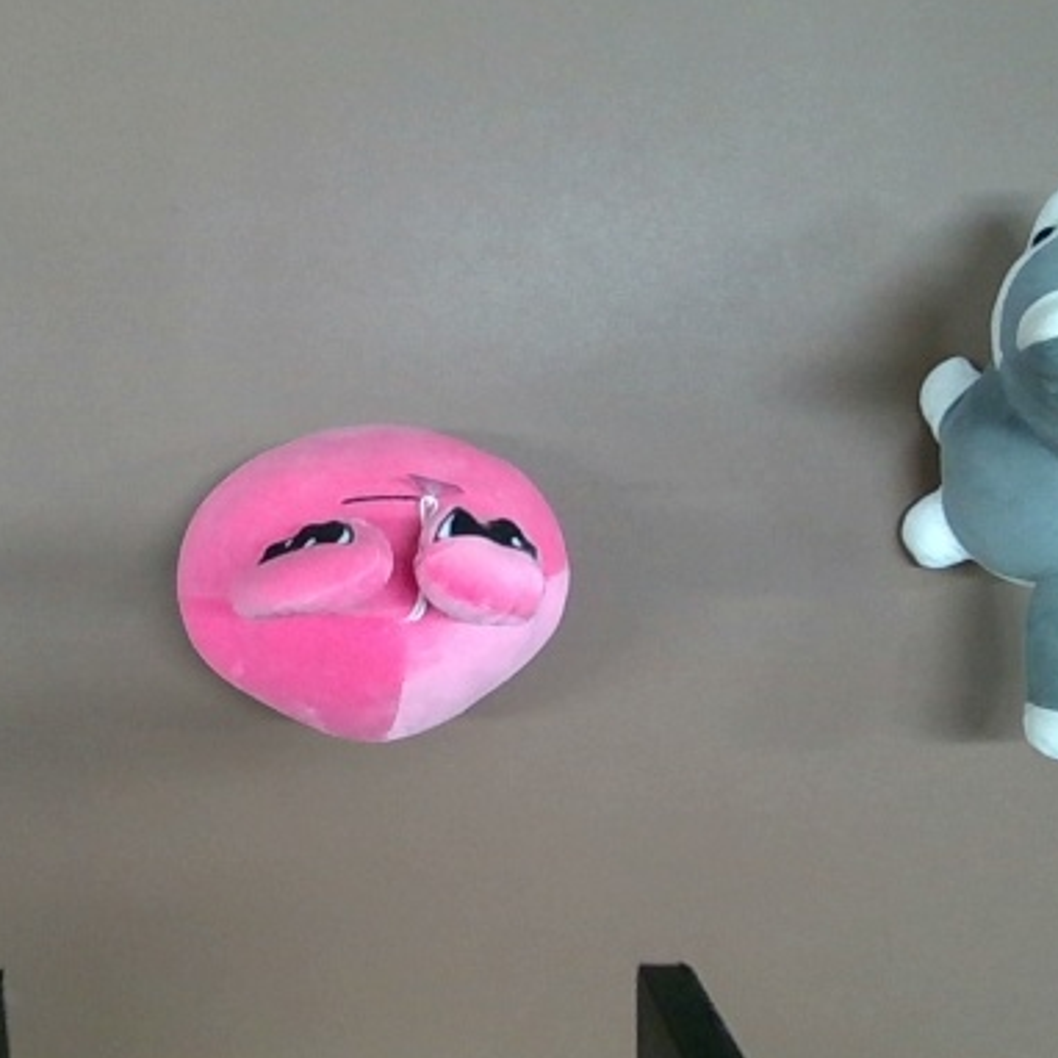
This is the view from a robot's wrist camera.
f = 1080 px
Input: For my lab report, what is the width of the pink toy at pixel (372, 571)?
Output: About 0.175 m across.
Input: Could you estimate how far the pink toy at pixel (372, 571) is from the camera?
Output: Looks like 0.415 m.
